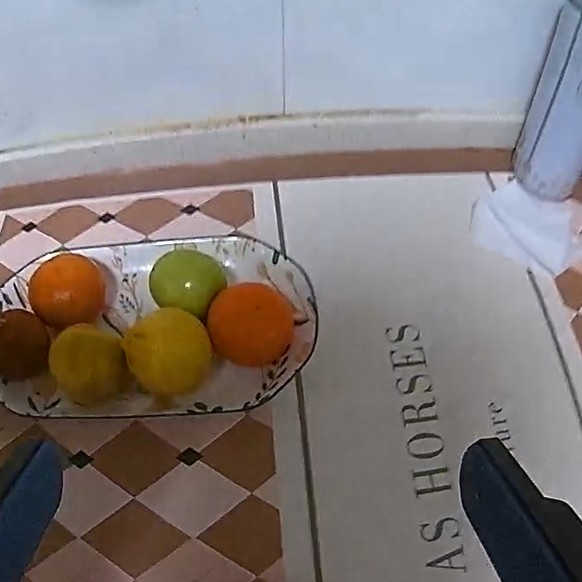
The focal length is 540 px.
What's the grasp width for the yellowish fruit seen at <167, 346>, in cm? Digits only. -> 5.8
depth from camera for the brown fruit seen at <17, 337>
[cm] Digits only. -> 36.2
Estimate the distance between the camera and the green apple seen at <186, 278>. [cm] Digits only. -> 38.9
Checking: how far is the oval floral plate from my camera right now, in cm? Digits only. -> 38.3
